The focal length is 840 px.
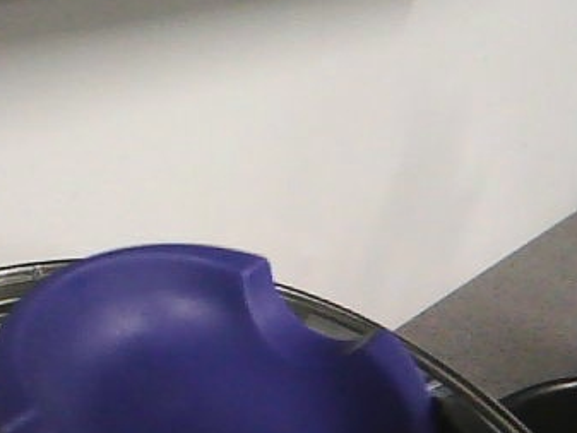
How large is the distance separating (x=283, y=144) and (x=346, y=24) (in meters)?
0.073

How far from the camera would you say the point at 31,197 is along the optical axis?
0.331 meters

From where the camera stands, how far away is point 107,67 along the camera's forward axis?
1.118ft

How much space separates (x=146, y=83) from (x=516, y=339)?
1.198ft

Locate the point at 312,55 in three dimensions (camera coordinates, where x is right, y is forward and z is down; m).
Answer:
(0.012, 0.441, -0.084)

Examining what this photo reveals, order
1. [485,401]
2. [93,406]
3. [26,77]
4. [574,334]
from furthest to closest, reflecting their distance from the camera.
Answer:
[574,334] → [26,77] → [485,401] → [93,406]

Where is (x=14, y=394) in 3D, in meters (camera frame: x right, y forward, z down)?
(-0.033, 0.100, 0.021)

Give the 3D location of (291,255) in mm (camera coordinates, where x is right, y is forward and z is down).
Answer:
(2, 486, 23)

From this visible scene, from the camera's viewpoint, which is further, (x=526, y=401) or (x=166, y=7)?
(x=166, y=7)

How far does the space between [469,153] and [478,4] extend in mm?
110

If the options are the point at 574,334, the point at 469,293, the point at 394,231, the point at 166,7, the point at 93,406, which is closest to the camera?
the point at 93,406

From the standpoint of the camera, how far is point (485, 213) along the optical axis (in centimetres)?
66.9

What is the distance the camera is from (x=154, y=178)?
15.01 inches

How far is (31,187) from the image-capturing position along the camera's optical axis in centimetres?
33.0

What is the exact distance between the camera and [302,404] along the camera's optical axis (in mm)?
118

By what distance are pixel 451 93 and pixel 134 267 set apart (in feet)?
1.521

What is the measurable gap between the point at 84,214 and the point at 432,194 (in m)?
0.299

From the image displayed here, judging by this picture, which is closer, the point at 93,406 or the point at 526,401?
the point at 93,406

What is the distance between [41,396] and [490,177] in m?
0.579

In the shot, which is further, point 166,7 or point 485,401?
point 166,7

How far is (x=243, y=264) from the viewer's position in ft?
0.431

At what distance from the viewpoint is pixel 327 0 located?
436 mm

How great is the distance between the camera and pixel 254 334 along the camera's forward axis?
0.126 metres
